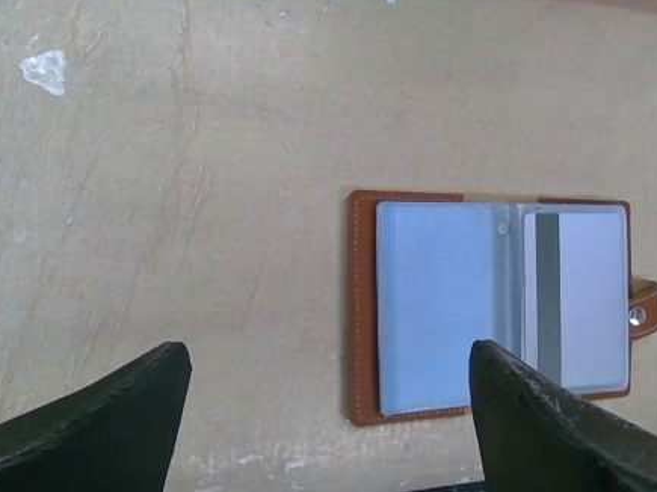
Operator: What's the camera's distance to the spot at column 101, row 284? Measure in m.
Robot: 0.232 meters
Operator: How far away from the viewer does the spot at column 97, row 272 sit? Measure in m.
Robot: 0.232 meters
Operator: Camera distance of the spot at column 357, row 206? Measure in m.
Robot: 0.258 meters
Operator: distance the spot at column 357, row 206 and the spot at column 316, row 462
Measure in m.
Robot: 0.113 meters
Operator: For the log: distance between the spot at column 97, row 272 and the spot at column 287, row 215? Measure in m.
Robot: 0.079 meters
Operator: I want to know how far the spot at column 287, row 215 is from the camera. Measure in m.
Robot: 0.254 meters
